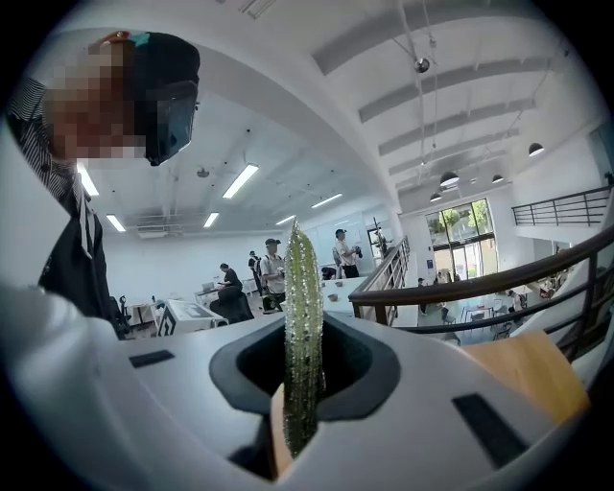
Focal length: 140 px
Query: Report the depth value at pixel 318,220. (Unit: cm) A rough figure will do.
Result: 633 centimetres
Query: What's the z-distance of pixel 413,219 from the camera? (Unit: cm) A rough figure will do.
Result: 606 centimetres
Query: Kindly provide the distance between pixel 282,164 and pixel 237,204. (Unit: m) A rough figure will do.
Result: 2.58 metres
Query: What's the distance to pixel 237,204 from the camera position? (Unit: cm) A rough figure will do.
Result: 504 centimetres
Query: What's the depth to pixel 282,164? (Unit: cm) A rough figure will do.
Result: 351 centimetres
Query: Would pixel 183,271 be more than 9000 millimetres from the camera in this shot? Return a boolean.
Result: false
